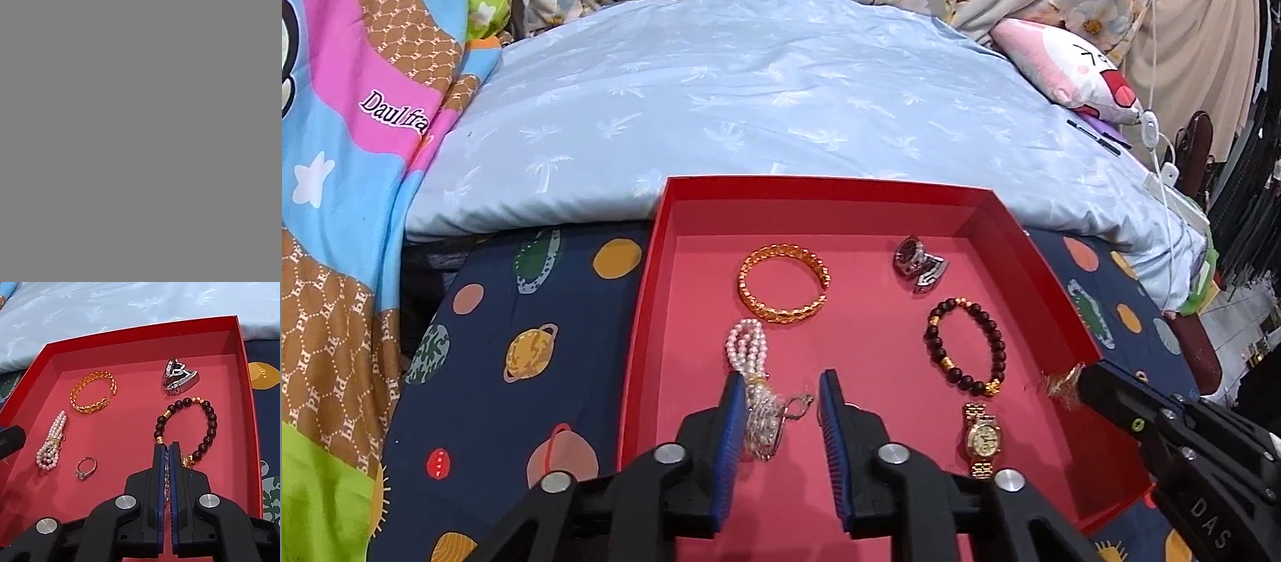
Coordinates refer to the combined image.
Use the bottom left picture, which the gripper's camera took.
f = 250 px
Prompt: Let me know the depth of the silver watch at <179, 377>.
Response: 10.1in

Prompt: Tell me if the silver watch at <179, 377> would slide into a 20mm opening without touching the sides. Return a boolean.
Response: false

